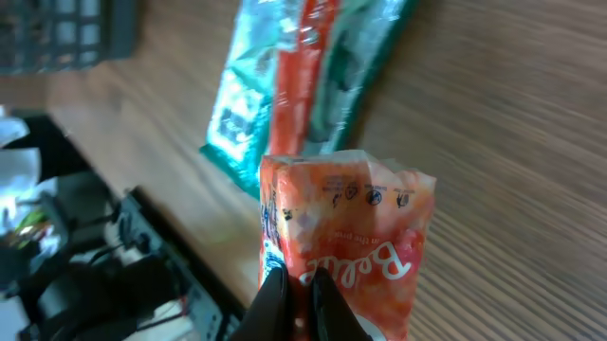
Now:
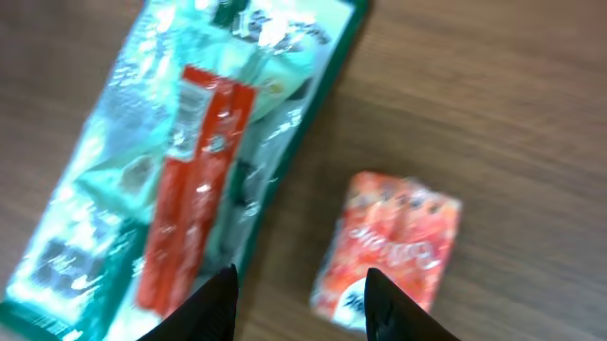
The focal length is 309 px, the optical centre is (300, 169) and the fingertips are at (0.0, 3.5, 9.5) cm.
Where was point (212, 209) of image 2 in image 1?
[312, 91]
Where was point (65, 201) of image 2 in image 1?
[230, 81]
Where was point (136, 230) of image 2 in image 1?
[271, 105]
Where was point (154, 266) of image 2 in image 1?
[277, 130]
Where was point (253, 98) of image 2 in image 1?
out of view
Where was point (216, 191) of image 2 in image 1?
[314, 76]
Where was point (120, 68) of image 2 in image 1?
out of view
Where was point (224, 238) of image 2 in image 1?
[327, 114]
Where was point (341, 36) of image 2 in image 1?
out of view
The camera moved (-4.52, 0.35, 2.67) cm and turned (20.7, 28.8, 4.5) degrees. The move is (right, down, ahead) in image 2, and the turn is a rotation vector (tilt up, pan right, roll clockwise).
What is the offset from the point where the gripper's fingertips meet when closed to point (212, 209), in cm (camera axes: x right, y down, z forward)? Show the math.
In image 1: (312, 91)
Lens distortion: small
With the camera's turn undone = (312, 91) rotated by (-20.7, -28.8, -4.5) degrees = (143, 210)
Disparity in x = 143 − 212 = -69 px
Pixels from centre = 143 − 300 = -157 px
Depth = (focal length × move right − pixels from centre × move ahead) / disparity = (309 × (-4.52) − (-157) × 2.67) / (-69) = (-1396.68 − (-419.19)) / (-69) = -977.49 / (-69) = 14.2 cm
Right of the camera = (x − centre x) × depth / focal length = (212 − 300) × 14.2 / 309 = -4.0 cm
Down from the camera = (y − centre y) × depth / focal length = (209 − 169) × 14.2 / 309 = 1.8 cm
From the fingertips = (right, down, depth) − fingertips = (-4.0, 1.8, 14.2) − (0.0, 3.5, 9.5) = (-4.0, -1.7, 4.7) cm
Between the fingers? no
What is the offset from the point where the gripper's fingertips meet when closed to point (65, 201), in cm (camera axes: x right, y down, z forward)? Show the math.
In image 1: (230, 81)
Lens distortion: small, but the parallax is too slight for a reliable depth
Depth ≈ 18.6 cm
Right of the camera ≈ -14.3 cm
Down from the camera ≈ 1.9 cm
From the fingertips = (right, down, depth) − fingertips = (-14.3, 1.9, 18.6) − (0.0, 3.5, 9.5) = (-14.3, -1.6, 9.1) cm
Between the fingers? no
